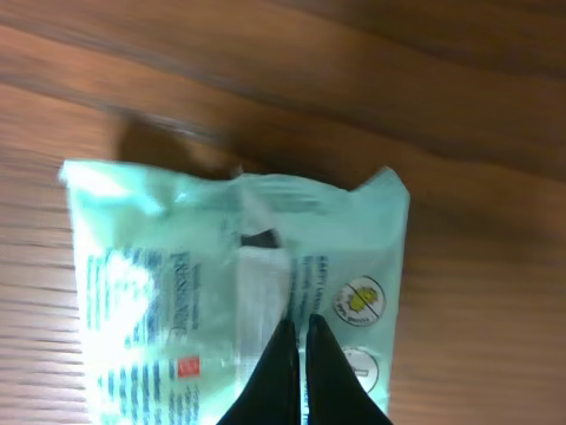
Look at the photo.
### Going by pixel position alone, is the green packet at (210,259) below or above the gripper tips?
above

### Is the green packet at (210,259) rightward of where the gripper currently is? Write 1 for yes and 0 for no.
0

